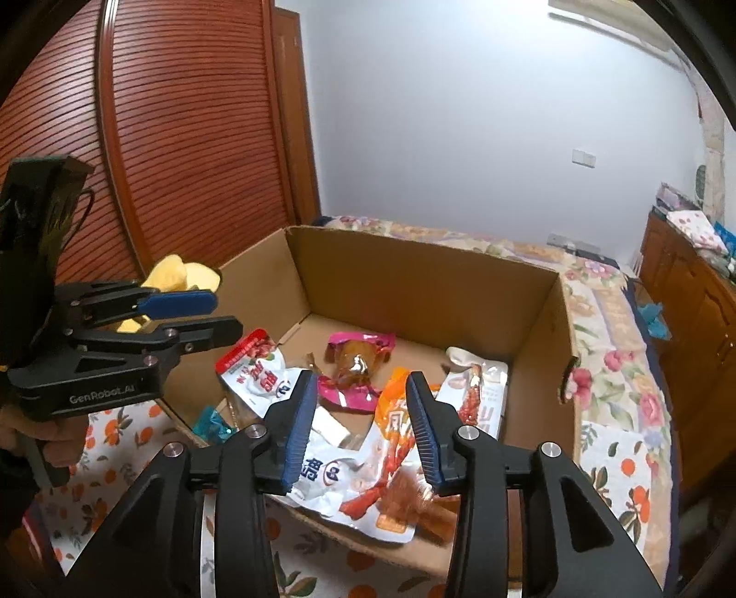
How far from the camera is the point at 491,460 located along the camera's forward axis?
6.4cm

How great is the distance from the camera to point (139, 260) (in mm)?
628

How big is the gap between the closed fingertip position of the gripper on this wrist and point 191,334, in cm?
9.4

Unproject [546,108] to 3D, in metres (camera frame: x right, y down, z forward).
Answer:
(1.108, -1.169, 1.108)

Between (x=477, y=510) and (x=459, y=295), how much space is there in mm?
232

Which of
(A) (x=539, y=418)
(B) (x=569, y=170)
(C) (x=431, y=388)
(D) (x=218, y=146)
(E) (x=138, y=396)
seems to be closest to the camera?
(E) (x=138, y=396)

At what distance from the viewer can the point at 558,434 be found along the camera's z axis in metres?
0.110

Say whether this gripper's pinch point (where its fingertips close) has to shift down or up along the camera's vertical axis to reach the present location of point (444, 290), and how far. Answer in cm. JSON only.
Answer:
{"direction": "up", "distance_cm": 5.0}

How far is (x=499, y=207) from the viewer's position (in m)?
1.649

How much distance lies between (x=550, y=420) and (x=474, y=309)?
0.487 feet

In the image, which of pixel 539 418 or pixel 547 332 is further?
pixel 547 332

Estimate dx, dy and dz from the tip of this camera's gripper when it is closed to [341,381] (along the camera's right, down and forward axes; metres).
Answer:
(-0.019, 0.034, 0.126)

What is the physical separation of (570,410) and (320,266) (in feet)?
0.939

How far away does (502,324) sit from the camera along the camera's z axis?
10.01 inches

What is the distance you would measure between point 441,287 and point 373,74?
6.285 ft

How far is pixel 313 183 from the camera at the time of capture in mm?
2041

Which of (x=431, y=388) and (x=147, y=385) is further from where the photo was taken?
(x=431, y=388)

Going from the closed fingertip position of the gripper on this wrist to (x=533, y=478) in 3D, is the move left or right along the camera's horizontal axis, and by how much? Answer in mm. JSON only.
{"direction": "right", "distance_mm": 50}

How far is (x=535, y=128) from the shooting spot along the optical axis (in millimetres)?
1221

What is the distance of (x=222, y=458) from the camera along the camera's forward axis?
6.5 cm

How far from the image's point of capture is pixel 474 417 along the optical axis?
216 mm

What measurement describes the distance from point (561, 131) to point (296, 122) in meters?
1.762

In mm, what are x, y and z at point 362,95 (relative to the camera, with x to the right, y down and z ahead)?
(15, -1432, 1561)

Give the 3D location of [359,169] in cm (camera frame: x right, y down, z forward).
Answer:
(-0.8, -99.9, 193.0)

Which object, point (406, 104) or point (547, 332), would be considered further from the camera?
point (406, 104)

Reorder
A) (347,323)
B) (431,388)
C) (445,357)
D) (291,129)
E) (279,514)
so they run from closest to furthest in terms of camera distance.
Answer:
(279,514) < (431,388) < (445,357) < (347,323) < (291,129)

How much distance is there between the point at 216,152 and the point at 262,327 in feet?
2.626
